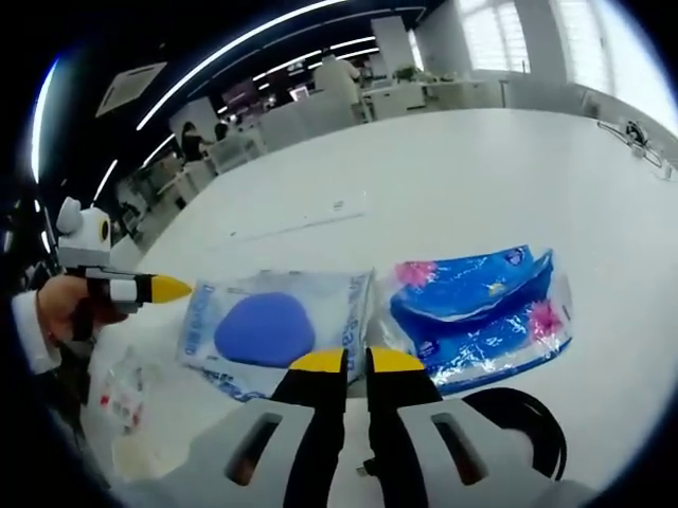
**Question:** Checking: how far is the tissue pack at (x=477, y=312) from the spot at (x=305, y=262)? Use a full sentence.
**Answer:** The segment joining the tissue pack at (x=477, y=312) and the spot at (x=305, y=262) has a length of 183 mm.

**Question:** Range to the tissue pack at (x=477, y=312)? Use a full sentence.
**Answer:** The tissue pack at (x=477, y=312) is at a depth of 124 mm.

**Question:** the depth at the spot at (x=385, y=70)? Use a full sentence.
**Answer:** The distance from the camera to the spot at (x=385, y=70) is 4066 mm.

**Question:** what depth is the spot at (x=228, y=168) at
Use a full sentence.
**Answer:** The range from the camera to the spot at (x=228, y=168) is 2541 mm.

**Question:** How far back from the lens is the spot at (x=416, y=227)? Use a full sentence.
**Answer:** The distance between the lens and the spot at (x=416, y=227) is 239 mm.

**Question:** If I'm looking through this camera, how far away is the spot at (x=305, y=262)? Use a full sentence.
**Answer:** Relative to the camera, the spot at (x=305, y=262) sits at a depth of 247 mm.

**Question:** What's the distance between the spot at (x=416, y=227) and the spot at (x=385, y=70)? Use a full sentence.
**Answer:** The distance from the spot at (x=416, y=227) to the spot at (x=385, y=70) is 5731 mm.

